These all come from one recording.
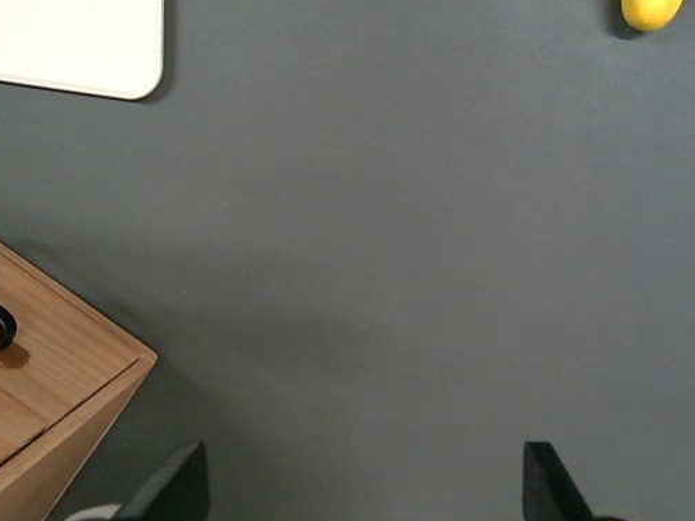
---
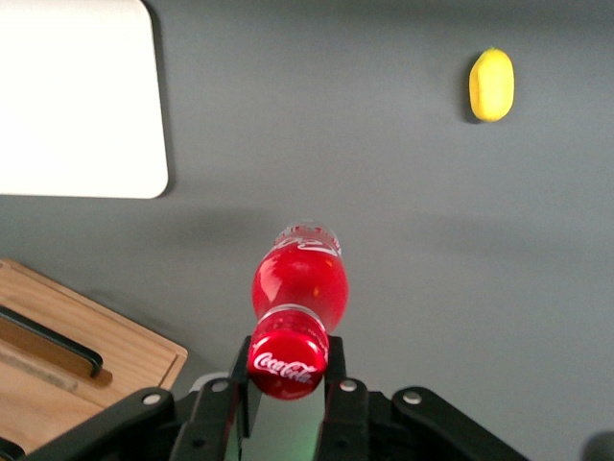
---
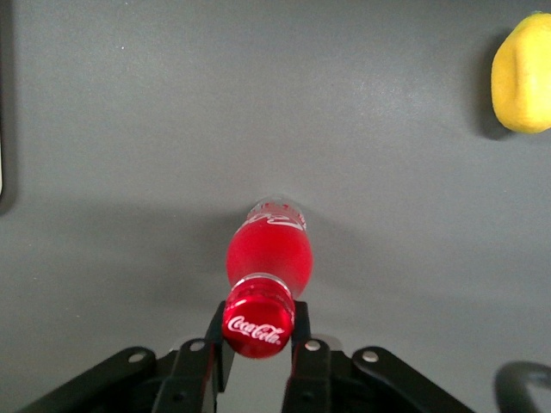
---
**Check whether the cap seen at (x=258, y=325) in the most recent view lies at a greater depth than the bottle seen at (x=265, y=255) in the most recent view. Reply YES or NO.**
NO

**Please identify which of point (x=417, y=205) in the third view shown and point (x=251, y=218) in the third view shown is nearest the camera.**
point (x=251, y=218) in the third view shown

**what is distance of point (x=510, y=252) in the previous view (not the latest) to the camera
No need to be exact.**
569 mm

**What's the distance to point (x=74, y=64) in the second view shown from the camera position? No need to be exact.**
488 mm

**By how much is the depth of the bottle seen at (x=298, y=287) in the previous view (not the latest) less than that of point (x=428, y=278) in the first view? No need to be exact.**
391 mm

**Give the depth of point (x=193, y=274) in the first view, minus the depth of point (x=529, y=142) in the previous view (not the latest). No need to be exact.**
80 mm

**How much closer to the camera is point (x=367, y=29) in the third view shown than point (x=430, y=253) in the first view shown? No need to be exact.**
278 mm

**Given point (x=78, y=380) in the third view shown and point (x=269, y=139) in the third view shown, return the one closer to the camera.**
point (x=78, y=380) in the third view shown

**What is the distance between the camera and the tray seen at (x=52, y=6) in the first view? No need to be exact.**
534 mm

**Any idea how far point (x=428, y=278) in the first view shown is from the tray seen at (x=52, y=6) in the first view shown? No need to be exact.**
450 mm

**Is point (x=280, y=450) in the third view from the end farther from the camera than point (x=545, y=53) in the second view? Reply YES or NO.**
YES

